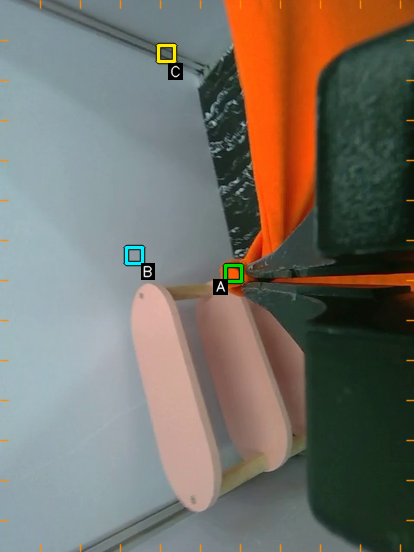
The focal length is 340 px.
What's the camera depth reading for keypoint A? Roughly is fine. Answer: Maybe 145 millimetres.
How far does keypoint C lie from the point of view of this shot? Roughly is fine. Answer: Around 1021 millimetres.
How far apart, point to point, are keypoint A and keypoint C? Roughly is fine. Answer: Approximately 1117 millimetres.
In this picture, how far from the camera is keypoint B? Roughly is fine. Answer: Looks like 791 millimetres.
